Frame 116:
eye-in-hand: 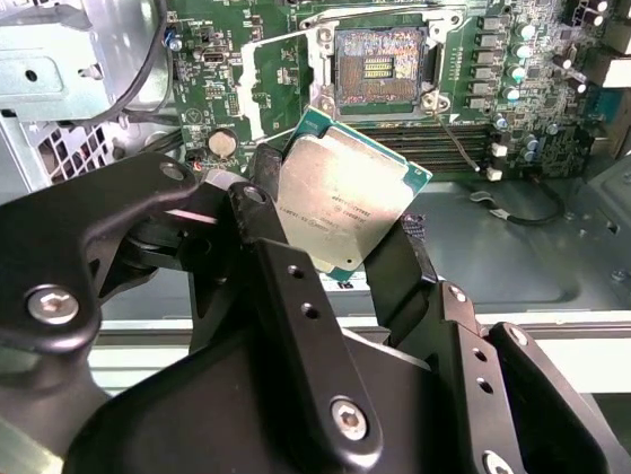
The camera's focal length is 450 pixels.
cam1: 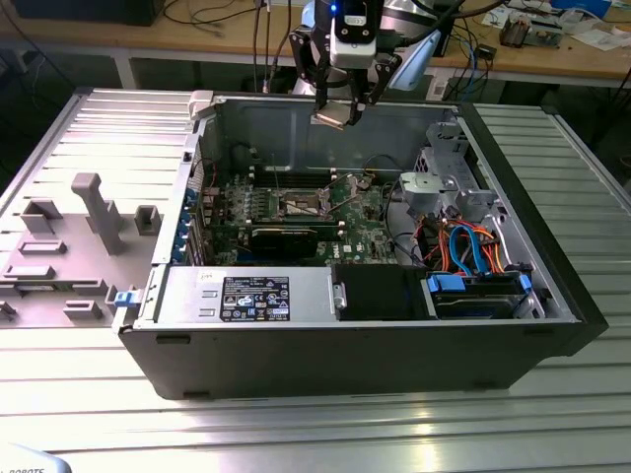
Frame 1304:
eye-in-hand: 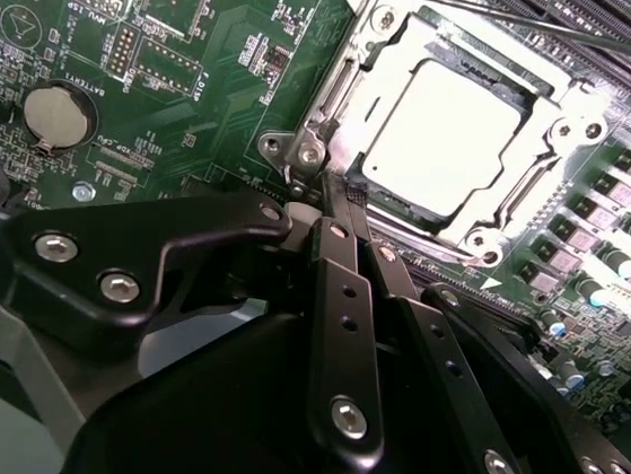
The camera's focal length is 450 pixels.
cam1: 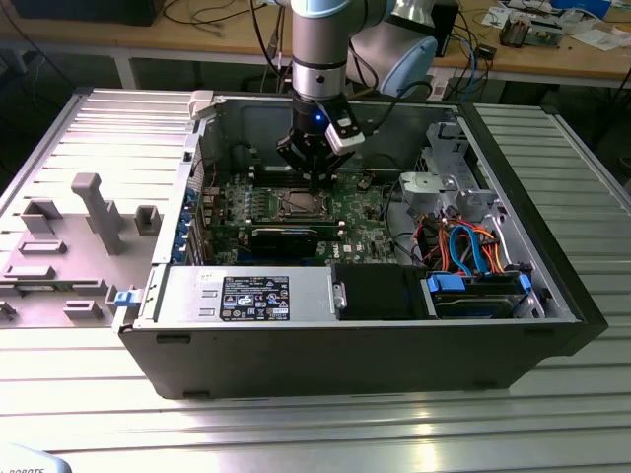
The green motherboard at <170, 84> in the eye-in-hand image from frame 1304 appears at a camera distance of 0.141 m.
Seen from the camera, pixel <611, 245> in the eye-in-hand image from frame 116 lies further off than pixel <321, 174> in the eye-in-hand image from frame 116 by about 0.133 m.
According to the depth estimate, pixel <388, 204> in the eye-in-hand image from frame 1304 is 0.161 m from the camera.
